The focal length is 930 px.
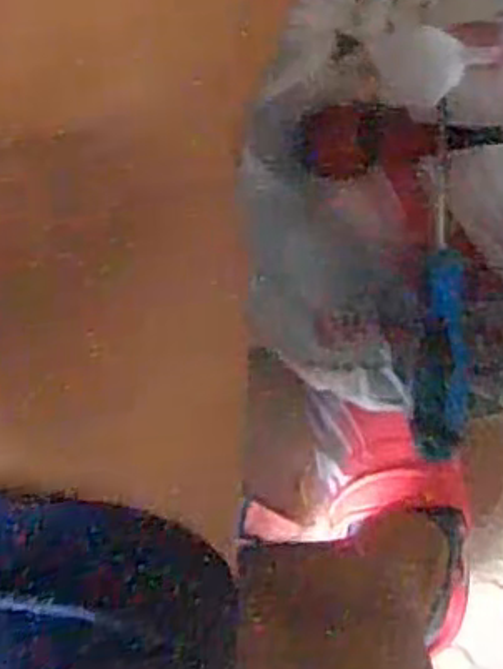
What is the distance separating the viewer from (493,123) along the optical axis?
1.605 feet

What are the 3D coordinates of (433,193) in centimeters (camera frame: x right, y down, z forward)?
(10.0, -7.7, 50.0)

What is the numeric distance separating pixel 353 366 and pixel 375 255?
0.205 ft

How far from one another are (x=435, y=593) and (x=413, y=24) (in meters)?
0.33

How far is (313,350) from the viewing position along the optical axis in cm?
52.2

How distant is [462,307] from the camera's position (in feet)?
1.65

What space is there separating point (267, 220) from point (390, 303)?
8.1 cm

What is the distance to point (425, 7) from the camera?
479 millimetres

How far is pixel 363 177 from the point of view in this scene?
0.50 metres

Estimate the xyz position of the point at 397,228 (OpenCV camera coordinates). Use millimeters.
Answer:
(80, -58, 506)

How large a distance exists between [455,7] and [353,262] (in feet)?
0.49

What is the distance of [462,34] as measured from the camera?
1.584ft

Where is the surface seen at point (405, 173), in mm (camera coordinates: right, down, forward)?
(84, -88, 501)

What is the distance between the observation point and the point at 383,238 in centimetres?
50.7

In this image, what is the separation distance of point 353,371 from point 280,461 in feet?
0.68

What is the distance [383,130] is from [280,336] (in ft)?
0.42

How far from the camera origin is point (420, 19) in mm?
482

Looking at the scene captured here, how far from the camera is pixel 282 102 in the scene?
494 mm
